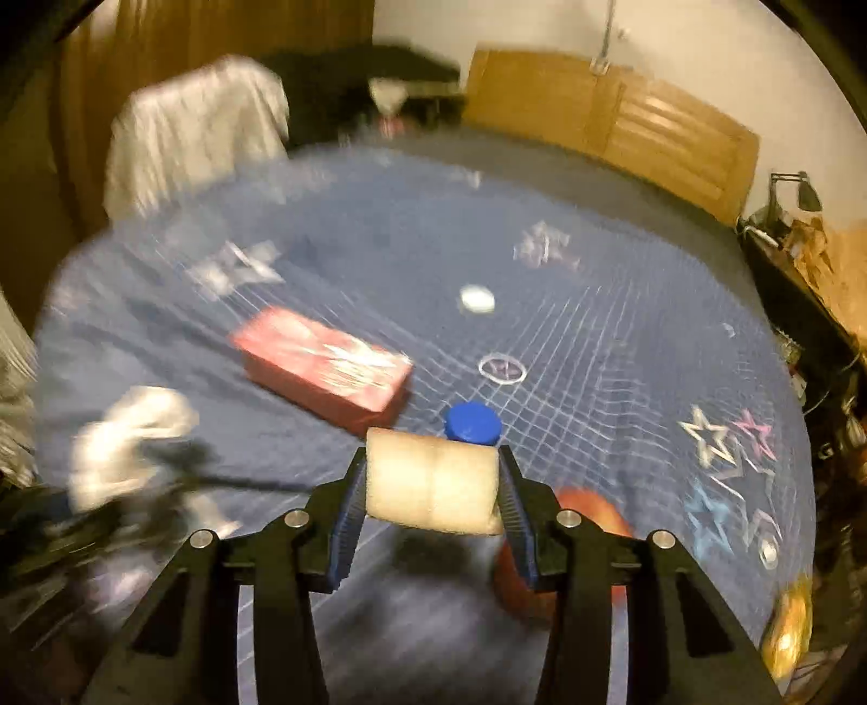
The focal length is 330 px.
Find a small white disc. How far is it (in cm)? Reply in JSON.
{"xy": [477, 299], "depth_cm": 34.5}
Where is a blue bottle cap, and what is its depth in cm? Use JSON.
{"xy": [472, 424], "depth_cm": 22.6}
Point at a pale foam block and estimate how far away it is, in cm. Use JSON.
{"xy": [431, 480], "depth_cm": 10.7}
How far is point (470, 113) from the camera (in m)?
1.416
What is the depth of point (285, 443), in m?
0.208
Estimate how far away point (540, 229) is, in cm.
50.9
